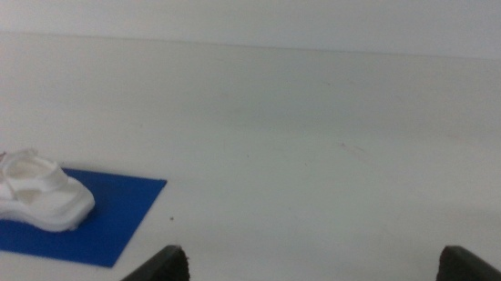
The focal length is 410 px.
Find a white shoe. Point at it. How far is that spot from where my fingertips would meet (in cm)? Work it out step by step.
Where the fingertips would meet: at (314, 272), depth ≈ 11.9 cm
White shoe: at (47, 201), depth ≈ 32.9 cm
Forward = object depth - fingertip depth = 32.9 - 11.9 = 21.0 cm
Right of the fingertips ≈ -20.1 cm
Down from the fingertips ≈ -0.1 cm
Distance = √(forward² + right² + down²) = √(21.0² + (-20.1)² + (-0.1)²) = 29.1 cm
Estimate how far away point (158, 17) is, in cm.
61.1
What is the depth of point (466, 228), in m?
0.341
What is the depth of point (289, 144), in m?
0.433
